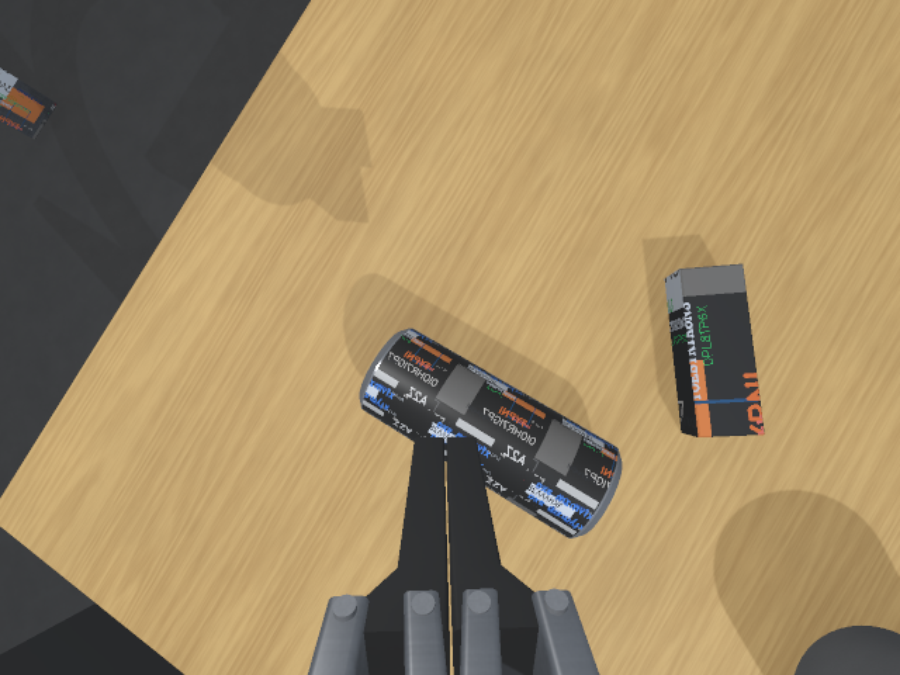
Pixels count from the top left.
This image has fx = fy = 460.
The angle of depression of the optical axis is 81°.
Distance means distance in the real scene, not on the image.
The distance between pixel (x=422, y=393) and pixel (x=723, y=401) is 15.6 centimetres.
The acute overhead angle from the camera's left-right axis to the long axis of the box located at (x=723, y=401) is 87°.
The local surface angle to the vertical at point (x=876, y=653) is 4°.
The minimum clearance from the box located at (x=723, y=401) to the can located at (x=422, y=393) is 4.2 centimetres.
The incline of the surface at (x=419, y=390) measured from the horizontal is 3°.
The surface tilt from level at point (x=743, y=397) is 0°.
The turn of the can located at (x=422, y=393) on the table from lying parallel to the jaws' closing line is 31°.
